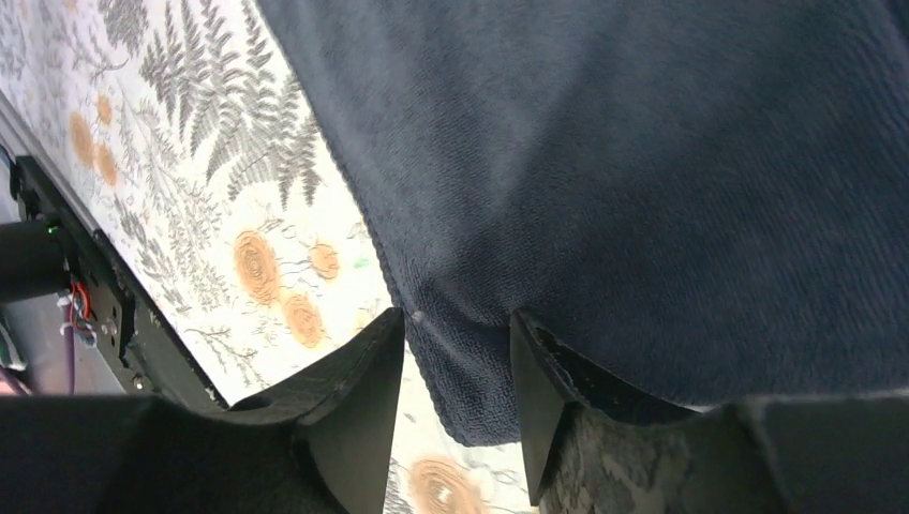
Determine how far the end effector tips are from the floral cloth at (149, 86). Answer in a sentence. Answer: The gap from the gripper tips to the floral cloth is around 23.9 centimeters.
lateral offset of the grey towel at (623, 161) from the gripper fingers? Answer in a sentence. Answer: The side-to-side move that centers the gripper on the grey towel is 4.5 centimeters right.
The grey towel: still ahead of the fingertips after they advance 4 centimeters in the direction they face? Answer: Nope.
